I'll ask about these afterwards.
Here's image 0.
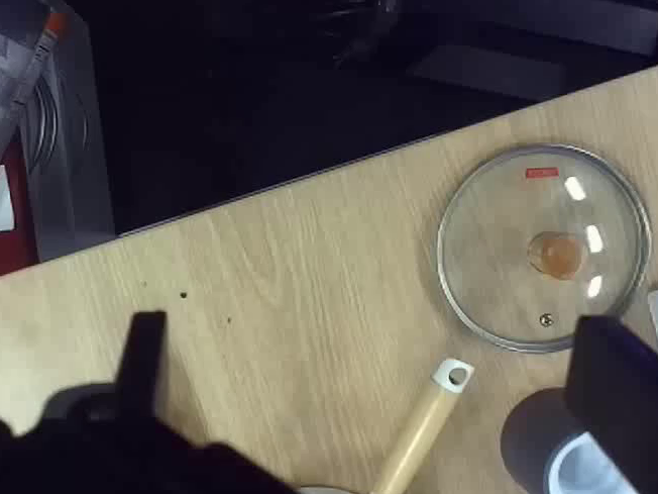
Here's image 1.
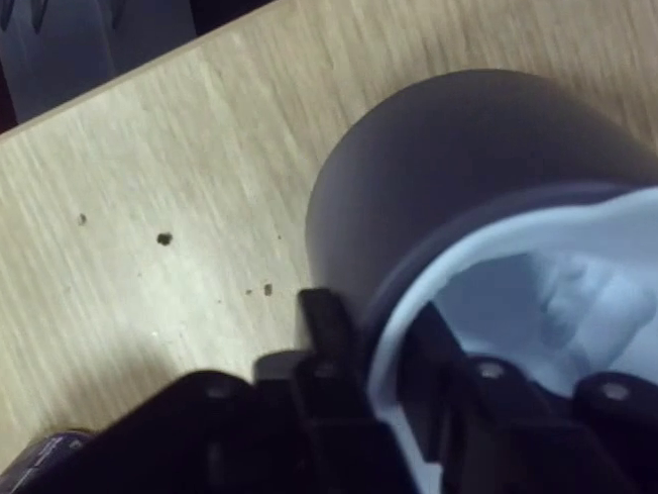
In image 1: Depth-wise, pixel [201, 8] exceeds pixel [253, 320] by 29.0 inches.
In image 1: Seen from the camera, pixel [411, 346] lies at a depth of 6.0 inches.
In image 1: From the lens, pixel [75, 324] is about 12.1 inches away.
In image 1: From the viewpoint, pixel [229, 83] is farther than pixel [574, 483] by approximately 6.9 inches.
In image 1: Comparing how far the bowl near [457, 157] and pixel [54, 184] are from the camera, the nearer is the bowl near [457, 157].
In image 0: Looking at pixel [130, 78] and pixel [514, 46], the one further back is pixel [130, 78].
